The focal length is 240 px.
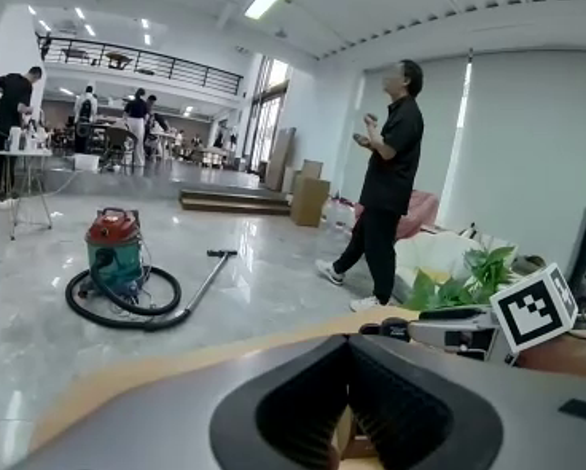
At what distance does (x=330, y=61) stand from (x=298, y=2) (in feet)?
4.62

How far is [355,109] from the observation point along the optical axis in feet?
10.87

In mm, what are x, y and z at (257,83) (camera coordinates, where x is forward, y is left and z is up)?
(5005, 935, 3434)

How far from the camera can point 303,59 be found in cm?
363.5

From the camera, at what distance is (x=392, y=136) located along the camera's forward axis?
118.2 cm

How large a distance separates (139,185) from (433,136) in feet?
13.32

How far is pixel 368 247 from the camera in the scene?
151.6 centimetres

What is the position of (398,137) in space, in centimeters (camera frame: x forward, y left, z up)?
(116.9, -56.8, 53.8)

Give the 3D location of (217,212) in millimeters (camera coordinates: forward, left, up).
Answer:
(3439, 1079, 308)

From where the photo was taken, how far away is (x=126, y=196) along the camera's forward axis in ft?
10.85

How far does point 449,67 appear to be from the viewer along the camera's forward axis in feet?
6.67

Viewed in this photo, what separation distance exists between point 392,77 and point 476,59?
1755 millimetres

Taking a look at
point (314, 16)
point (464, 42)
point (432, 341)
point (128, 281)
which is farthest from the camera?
point (314, 16)

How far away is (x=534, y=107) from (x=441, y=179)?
1.21m

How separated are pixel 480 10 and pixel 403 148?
2123 mm

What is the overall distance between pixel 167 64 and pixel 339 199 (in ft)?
20.04

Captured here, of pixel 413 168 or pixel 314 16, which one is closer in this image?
pixel 413 168

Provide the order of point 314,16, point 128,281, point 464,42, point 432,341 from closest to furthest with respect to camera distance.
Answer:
point 432,341
point 128,281
point 464,42
point 314,16

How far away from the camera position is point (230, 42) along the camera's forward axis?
3.13 meters

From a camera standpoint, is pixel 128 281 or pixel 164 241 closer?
pixel 128 281

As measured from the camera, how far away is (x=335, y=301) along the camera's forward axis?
1633 mm

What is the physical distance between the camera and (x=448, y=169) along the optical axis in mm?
2191

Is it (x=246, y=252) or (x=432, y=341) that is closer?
(x=432, y=341)
